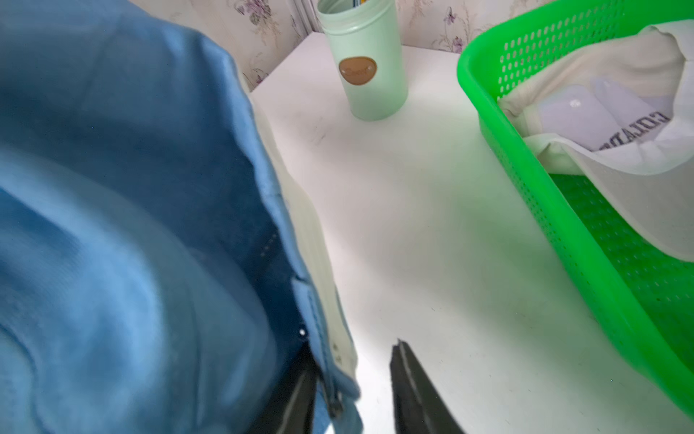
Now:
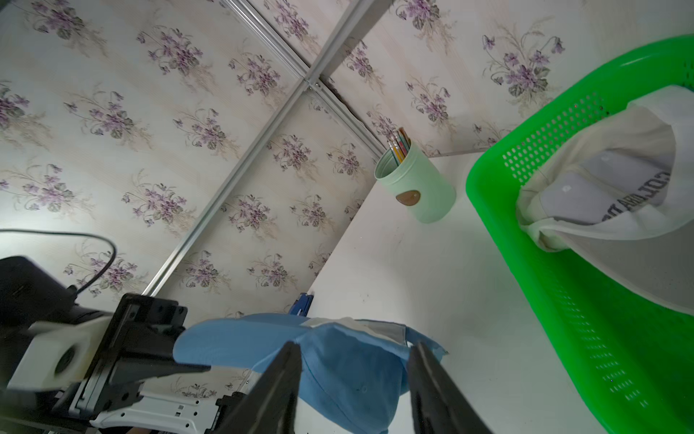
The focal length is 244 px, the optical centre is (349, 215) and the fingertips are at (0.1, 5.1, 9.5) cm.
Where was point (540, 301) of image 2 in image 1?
[575, 225]
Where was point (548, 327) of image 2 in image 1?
[586, 259]
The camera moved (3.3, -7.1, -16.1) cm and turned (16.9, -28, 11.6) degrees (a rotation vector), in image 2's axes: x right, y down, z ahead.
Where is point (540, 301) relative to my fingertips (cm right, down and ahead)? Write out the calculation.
In image 1: (575, 225)
Lens distortion: small
Without the rotation = (575, 225) rotated by (-16.9, 28, -11.6) degrees = (1083, 230)
Disparity in x = 1083 - 540 = 543 px
Pixels from centre = 1083 - 349 = 734 px
Depth = (focal length * move right - pixels from centre * move ahead) / disparity = (244 * 3.3 - 734 * (-16.1)) / 543 = (805.2 - (-11817.4)) / 543 = 12622.6 / 543 = 23.2 cm
Right of the camera ≈ 18.3 cm
Down from the camera ≈ 7.6 cm
Offset = (right, down, depth) - fingertips = (18.3, 7.6, 23.2) - (0.1, 5.1, 9.5) = (18.2, 2.5, 13.7) cm
Would closing now pinch that exact spot? no
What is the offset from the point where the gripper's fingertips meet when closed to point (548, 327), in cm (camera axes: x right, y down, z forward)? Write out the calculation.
In image 1: (586, 259)
Lens distortion: small
Without the rotation = (586, 259) rotated by (-16.9, 28, -11.6) degrees = (1250, 312)
Disparity in x = 1250 - 548 = 702 px
Pixels from centre = 1250 - 349 = 901 px
Depth = (focal length * move right - pixels from centre * move ahead) / disparity = (244 * 3.3 - 901 * (-16.1)) / 702 = (805.2 - (-14506.1)) / 702 = 15311.3 / 702 = 21.8 cm
Right of the camera ≈ 17.8 cm
Down from the camera ≈ 9.4 cm
Offset = (right, down, depth) - fingertips = (17.8, 9.4, 21.8) - (0.1, 5.1, 9.5) = (17.7, 4.3, 12.3) cm
Would closing now pinch that exact spot? no
